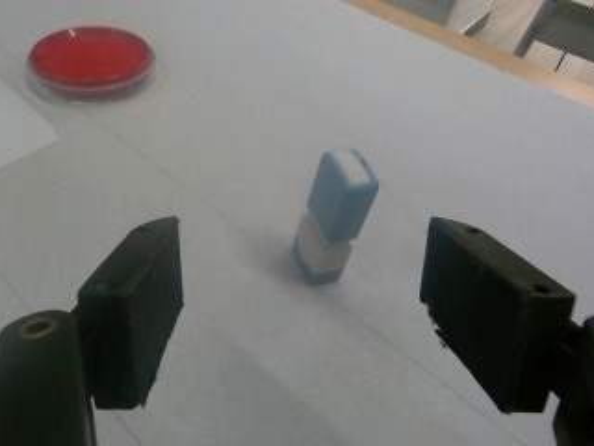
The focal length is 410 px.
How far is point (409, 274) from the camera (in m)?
0.20
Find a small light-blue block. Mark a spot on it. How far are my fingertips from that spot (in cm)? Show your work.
Where the fingertips would meet: at (298, 246), depth ≈ 11.2 cm
Small light-blue block: at (344, 188), depth ≈ 14.3 cm
Forward = object depth - fingertip depth = 14.3 - 11.2 = 3.1 cm
Right of the fingertips ≈ 1.9 cm
Down from the fingertips ≈ -1.9 cm
Straight-line distance = √(forward² + right² + down²) = √(3.1² + 1.9² + (-1.9)²) = 4.1 cm
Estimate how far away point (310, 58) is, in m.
0.33
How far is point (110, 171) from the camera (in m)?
0.22
